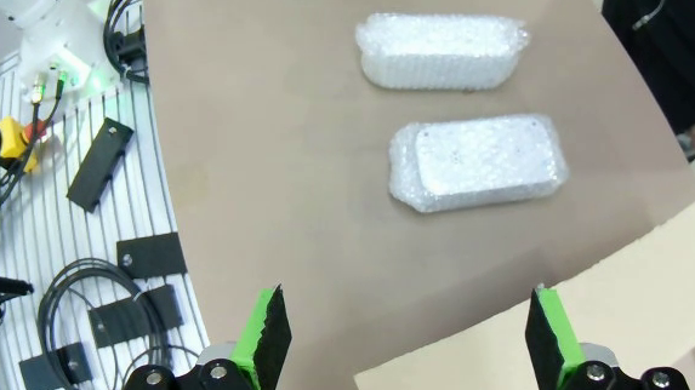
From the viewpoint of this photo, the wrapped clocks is 42.0 cm away.
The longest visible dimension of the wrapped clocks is 16.6 cm.
